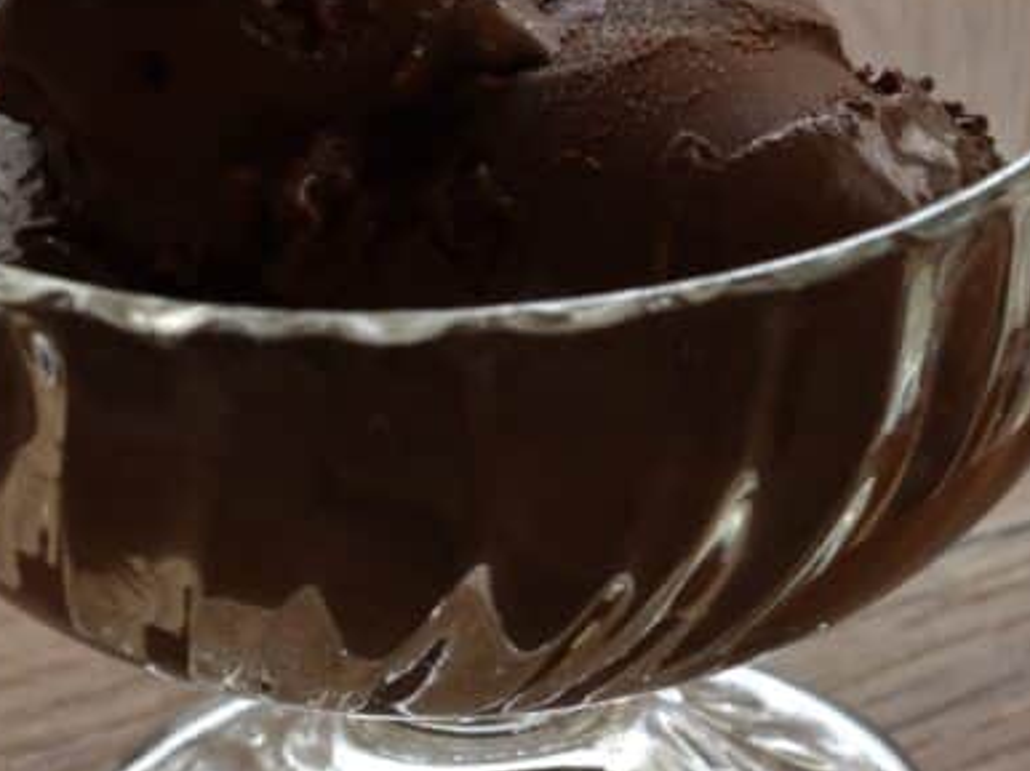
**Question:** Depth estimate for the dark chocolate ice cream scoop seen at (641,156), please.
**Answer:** I'd say 37.6 centimeters.

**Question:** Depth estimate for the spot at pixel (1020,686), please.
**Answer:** I'd say 43.5 centimeters.

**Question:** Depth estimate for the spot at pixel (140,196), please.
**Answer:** I'd say 37.3 centimeters.

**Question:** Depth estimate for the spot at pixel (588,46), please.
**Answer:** I'd say 38.5 centimeters.

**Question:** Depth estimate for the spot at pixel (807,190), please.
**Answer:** I'd say 37.7 centimeters.

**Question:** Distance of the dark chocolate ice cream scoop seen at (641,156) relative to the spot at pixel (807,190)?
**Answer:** Roughly 1.1 centimeters in a straight line.

